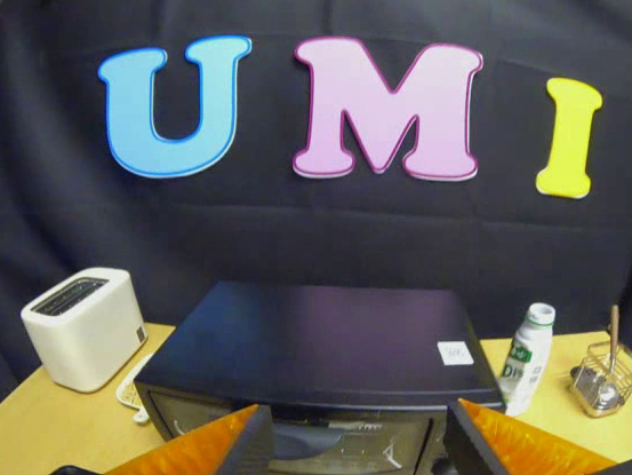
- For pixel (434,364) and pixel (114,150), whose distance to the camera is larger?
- pixel (114,150)
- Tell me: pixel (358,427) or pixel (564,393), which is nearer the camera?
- pixel (358,427)
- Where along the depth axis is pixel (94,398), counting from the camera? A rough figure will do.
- 478mm
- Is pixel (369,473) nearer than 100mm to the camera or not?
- no
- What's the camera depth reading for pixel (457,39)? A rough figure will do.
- 656mm
